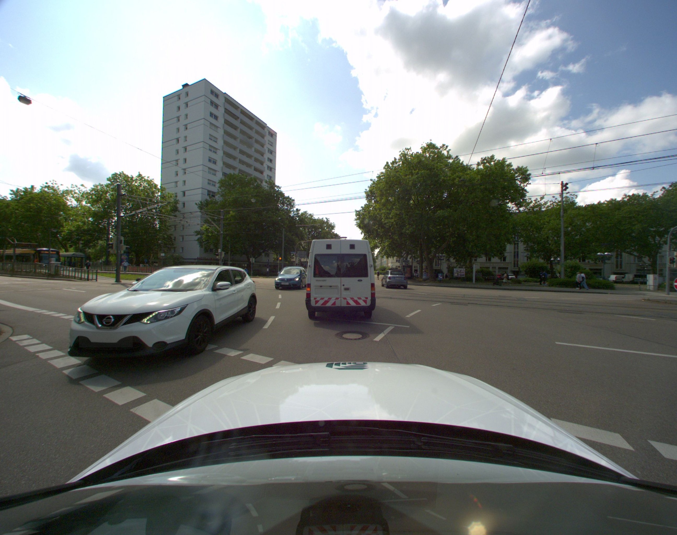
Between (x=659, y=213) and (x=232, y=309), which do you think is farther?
(x=659, y=213)

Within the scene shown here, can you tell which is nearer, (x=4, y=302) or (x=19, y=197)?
(x=4, y=302)

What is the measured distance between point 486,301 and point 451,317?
205 inches

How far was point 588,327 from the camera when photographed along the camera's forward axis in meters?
6.69

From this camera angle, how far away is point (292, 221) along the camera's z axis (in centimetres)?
5540

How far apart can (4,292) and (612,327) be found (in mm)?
26185

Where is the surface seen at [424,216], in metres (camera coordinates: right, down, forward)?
(9.95, -5.92, 31.04)

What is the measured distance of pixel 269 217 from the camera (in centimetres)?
4970

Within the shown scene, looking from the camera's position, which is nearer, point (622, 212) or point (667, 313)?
point (667, 313)

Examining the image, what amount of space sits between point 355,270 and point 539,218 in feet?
212

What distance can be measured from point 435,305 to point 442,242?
35624 millimetres

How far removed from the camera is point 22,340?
520 centimetres

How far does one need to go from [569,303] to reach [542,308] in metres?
3.16

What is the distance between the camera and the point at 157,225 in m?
56.7

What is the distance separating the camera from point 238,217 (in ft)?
157

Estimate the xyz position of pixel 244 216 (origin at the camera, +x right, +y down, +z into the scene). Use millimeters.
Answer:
(-19914, -9808, 50984)

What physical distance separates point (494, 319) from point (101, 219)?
72.2m

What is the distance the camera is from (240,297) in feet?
20.6

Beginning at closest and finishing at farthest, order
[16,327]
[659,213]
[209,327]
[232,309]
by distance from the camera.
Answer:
[209,327], [232,309], [16,327], [659,213]

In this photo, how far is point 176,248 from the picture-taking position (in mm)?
63155

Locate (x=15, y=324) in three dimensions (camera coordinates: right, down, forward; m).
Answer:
(-8.79, 1.54, 6.80)

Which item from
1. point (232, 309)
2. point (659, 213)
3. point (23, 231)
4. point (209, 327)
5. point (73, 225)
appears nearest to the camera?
point (209, 327)

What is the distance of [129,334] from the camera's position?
3.98 meters
